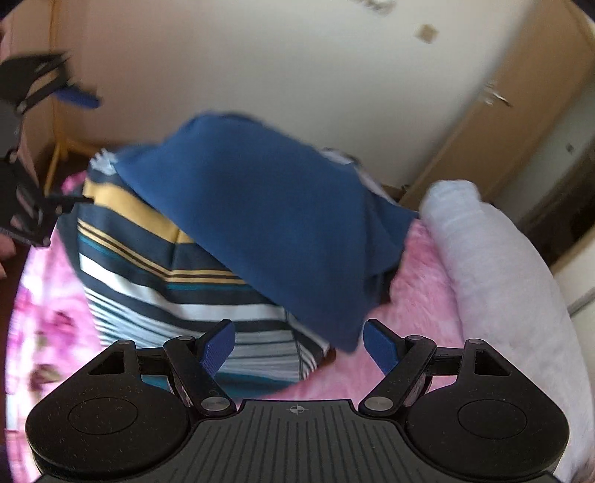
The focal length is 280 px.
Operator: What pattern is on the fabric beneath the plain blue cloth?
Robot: It has stripes in dark blue, white, yellow and teal.
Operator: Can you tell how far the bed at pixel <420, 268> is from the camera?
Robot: Roughly 55.0 cm.
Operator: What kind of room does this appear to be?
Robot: A bedroom
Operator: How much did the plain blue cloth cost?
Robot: Can't tell from the photo
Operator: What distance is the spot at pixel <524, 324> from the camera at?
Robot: Depth: 34.8 cm.
